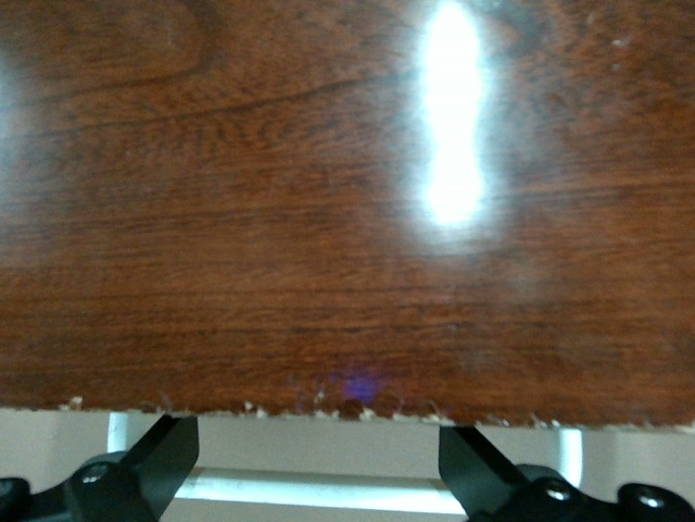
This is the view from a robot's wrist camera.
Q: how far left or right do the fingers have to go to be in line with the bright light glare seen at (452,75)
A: 3.7 centimeters right
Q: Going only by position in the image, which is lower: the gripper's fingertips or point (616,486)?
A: point (616,486)
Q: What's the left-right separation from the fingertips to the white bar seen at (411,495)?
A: 3.1 centimeters right
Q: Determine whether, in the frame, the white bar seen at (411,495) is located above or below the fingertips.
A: below
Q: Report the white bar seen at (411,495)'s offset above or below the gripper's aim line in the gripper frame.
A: 1.4 centimeters down
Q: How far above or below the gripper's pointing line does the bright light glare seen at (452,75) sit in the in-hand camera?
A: 11.6 centimeters up
